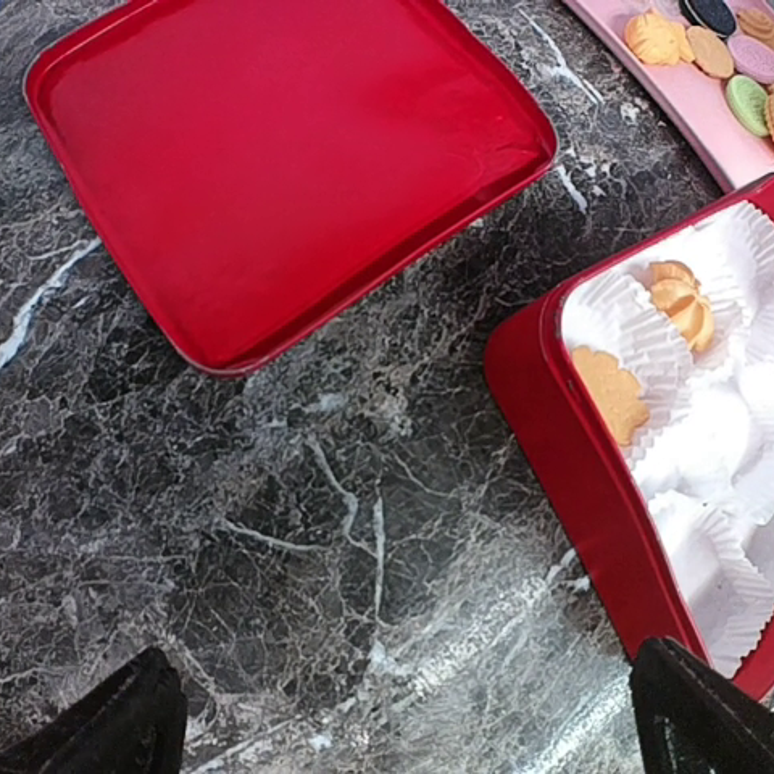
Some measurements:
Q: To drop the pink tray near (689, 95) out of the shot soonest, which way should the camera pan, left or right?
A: left
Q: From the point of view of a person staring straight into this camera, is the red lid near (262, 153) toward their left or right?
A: right
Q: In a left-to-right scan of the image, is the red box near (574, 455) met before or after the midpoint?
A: after
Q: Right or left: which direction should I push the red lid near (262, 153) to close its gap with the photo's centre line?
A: right
